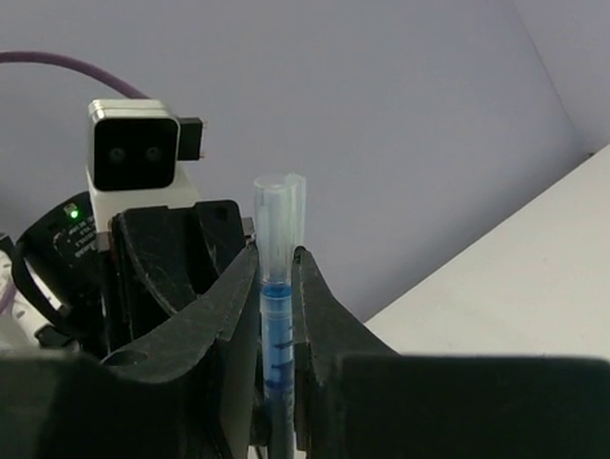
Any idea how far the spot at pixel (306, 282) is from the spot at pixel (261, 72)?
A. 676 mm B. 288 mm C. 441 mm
A
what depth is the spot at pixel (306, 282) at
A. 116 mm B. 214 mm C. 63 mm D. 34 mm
A
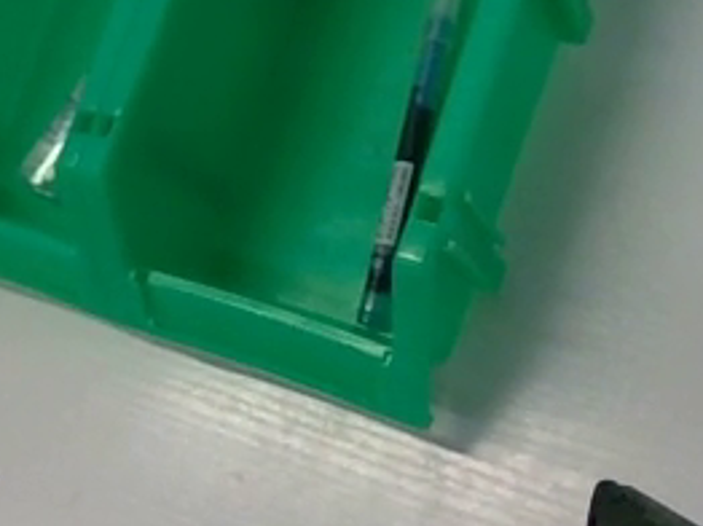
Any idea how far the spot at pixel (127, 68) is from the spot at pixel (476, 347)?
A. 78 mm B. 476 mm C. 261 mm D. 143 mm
D
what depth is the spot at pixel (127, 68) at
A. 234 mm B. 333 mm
B
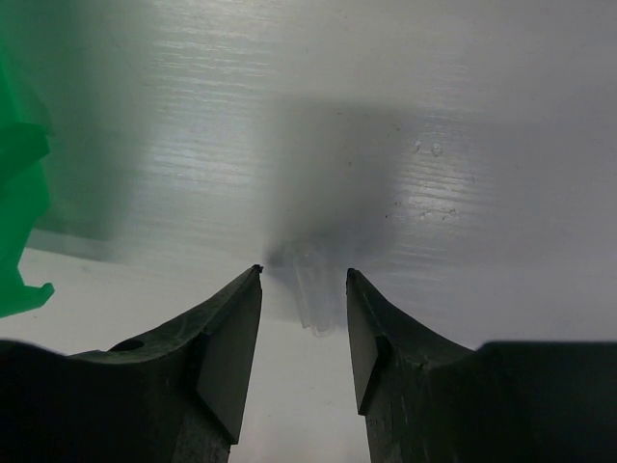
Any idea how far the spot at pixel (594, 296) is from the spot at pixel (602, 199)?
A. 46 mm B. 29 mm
A
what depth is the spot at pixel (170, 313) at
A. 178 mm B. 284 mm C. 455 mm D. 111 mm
A
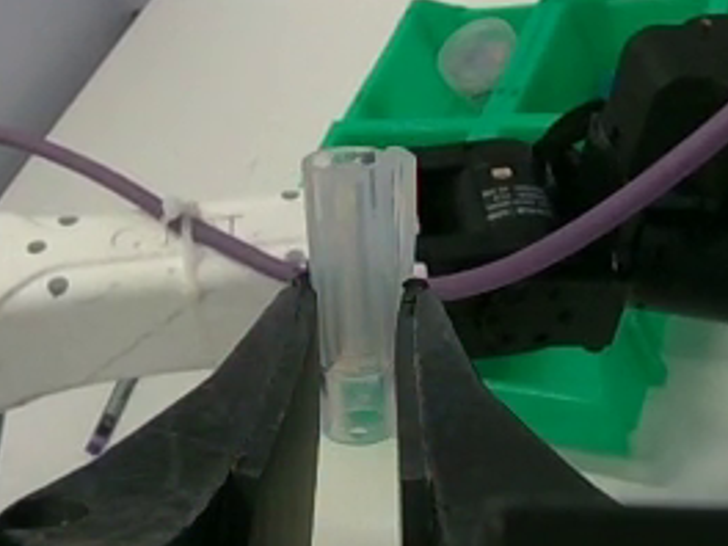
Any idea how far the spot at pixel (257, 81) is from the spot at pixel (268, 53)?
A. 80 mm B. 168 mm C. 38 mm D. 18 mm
C
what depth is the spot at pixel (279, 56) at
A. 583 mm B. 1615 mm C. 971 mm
C
